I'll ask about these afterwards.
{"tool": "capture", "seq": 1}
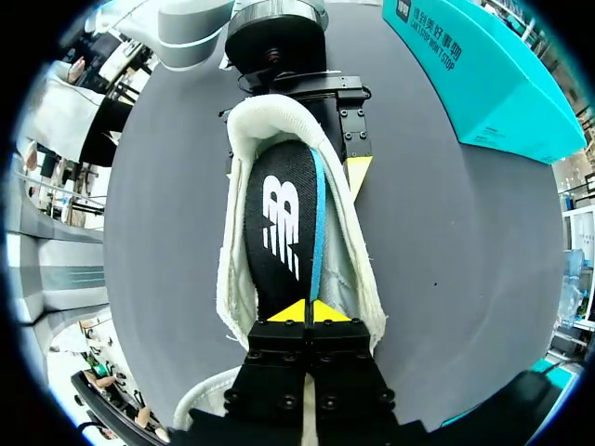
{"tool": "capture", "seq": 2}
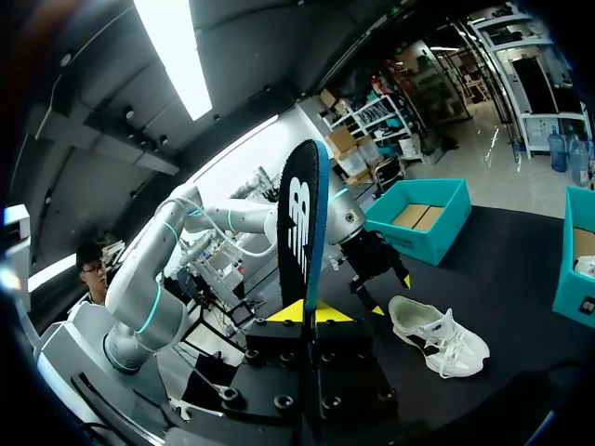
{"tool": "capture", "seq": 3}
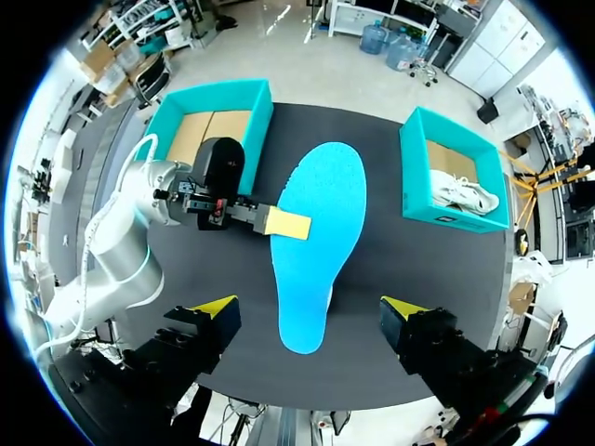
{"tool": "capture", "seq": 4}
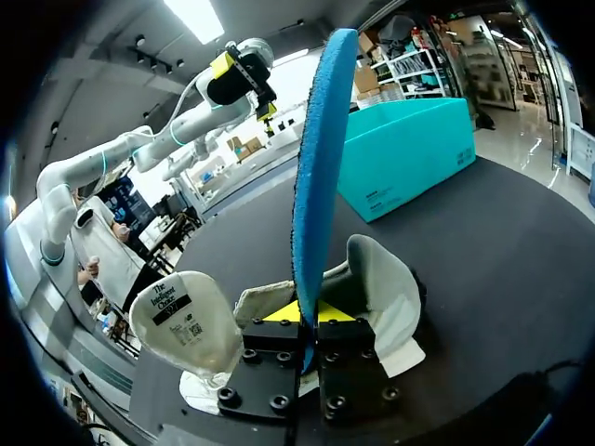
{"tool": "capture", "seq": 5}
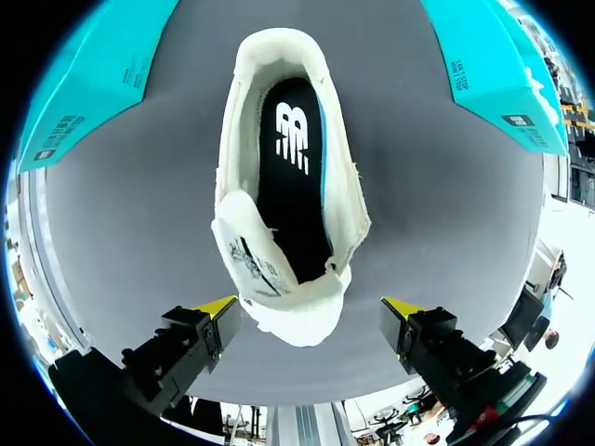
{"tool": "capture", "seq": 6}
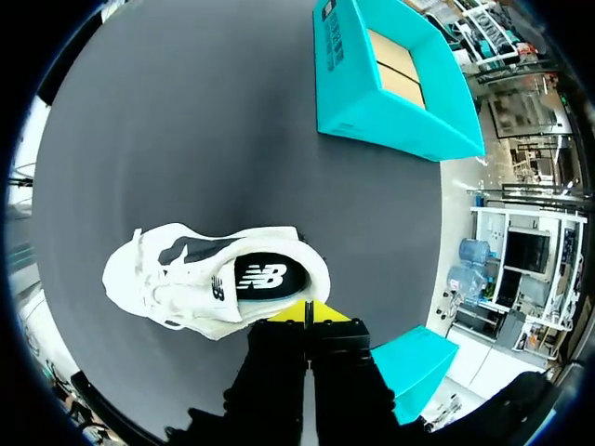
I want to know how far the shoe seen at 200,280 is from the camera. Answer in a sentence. I'd say 14.0 centimeters.
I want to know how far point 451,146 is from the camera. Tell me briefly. Approximately 25.4 centimeters.
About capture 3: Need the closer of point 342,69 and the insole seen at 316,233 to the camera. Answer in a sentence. That would be the insole seen at 316,233.
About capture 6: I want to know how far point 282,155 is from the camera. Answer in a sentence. The depth is 25.1 centimeters.
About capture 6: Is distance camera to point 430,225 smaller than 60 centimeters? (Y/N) Y
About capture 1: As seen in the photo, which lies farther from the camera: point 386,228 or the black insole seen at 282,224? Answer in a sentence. Point 386,228 is the more distant one.
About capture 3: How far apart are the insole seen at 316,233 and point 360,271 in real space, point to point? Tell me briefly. Best guess: 34.9 centimeters.
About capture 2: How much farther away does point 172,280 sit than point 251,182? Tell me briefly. Looks like 213.2 centimeters.
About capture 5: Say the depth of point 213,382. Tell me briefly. Roughly 28.7 centimeters.
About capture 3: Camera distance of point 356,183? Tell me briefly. Depth: 17.0 centimeters.
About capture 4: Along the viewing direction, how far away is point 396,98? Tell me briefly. Estimated at 208.1 centimeters.
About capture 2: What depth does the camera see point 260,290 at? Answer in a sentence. Its depth is about 127.7 centimeters.
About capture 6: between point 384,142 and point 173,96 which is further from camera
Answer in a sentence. I think point 384,142.
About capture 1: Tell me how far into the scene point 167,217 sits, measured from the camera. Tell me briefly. 21.2 centimeters or so.
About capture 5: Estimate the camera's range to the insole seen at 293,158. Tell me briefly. 14.8 centimeters from the camera.
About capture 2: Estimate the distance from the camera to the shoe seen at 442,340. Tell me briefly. 27.3 centimeters, roughly.
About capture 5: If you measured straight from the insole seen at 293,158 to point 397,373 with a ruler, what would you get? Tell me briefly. Approximately 50.6 centimeters.
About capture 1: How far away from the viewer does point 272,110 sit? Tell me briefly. About 8.0 centimeters.
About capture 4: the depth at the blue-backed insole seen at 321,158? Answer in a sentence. I'd estimate 6.8 centimeters.
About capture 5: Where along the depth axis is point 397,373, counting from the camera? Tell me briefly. 34.5 centimeters or so.
